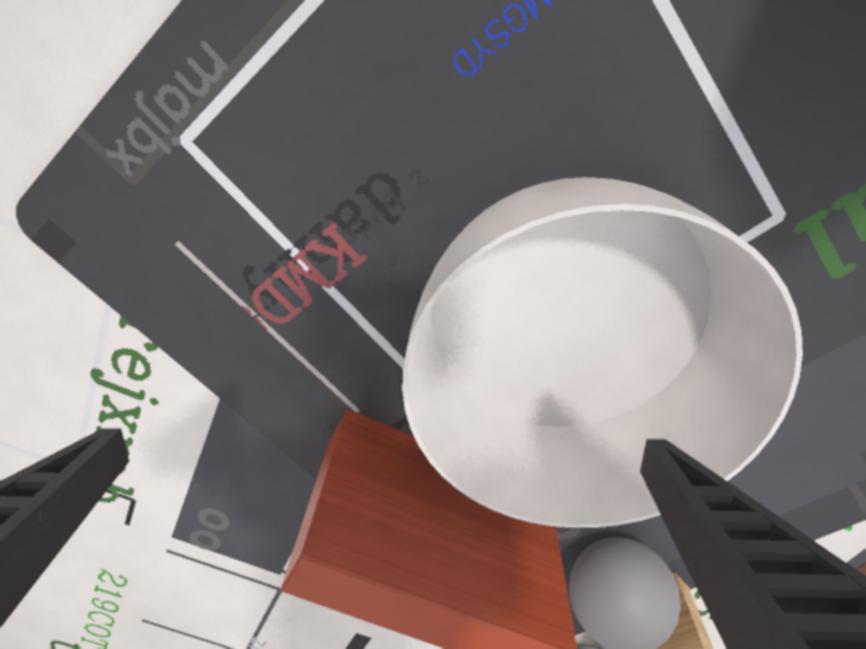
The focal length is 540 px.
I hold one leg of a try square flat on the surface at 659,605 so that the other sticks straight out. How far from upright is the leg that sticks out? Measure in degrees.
approx. 49 deg

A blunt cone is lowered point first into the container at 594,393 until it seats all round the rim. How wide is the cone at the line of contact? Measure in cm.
approx. 9.9 cm

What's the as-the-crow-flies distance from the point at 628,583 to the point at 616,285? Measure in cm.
approx. 11.6 cm

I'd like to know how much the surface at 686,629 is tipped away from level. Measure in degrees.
approx. 90 deg

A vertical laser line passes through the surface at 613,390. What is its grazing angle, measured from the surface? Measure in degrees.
approx. 90 deg

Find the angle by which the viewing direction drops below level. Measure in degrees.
approx. 61 deg

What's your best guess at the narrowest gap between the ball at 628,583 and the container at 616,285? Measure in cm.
approx. 5.3 cm

